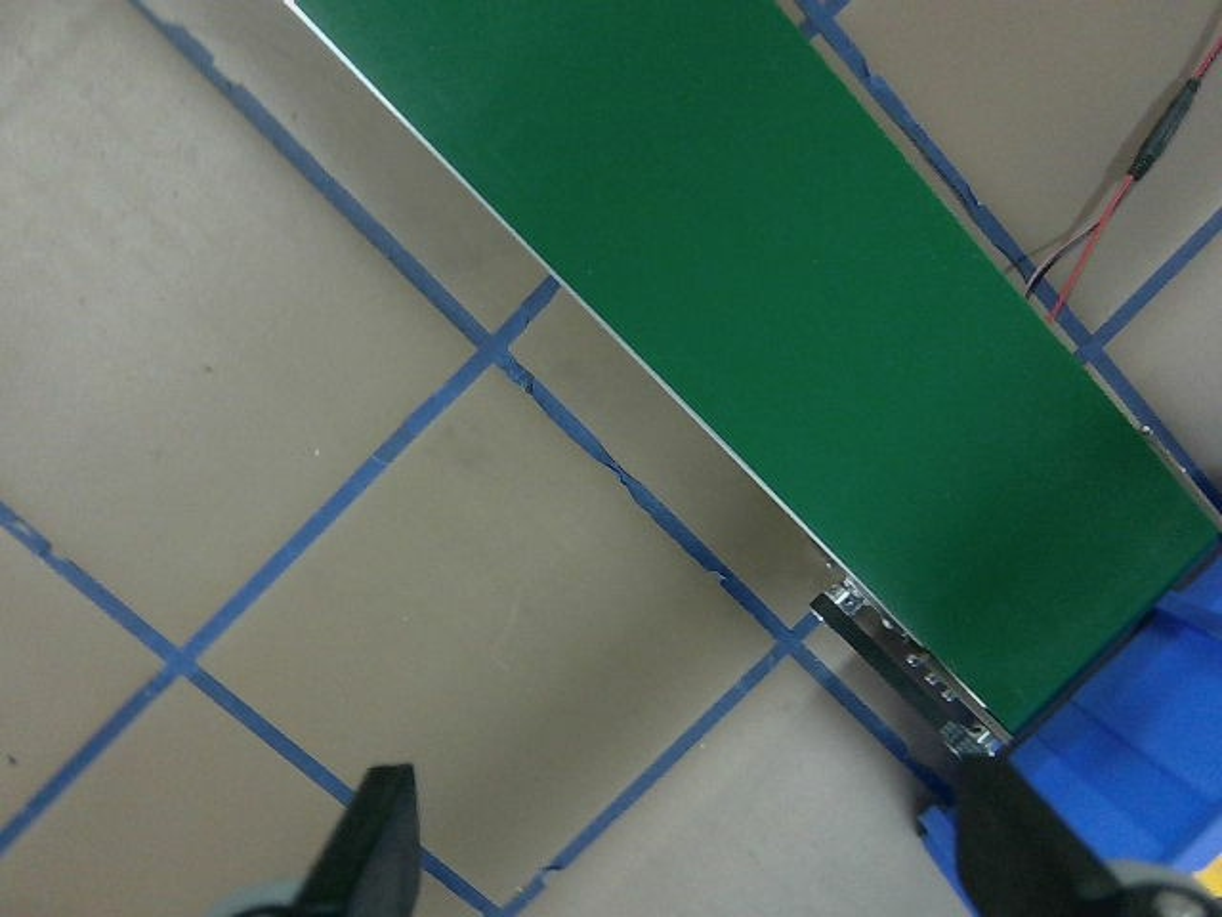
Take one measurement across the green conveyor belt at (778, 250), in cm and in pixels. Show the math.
Actual size ≈ 14.7 cm
Edge pixels: (656, 371), (889, 143)
Size in pixels = √((889 - 656)² + (371 - 143)²) = 326 px
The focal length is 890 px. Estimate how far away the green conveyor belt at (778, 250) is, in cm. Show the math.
Depth = focal length · actual size / size in pixels = 890 · 14.7 / 326 = 40.1 cm
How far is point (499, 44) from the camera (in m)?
0.377
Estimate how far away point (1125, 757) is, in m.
0.477
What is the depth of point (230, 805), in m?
0.506
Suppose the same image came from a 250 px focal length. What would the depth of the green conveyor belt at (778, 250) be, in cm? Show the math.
Depth = focal length · actual size / size in pixels = 250 · 14.7 / 326 = 11.3 cm
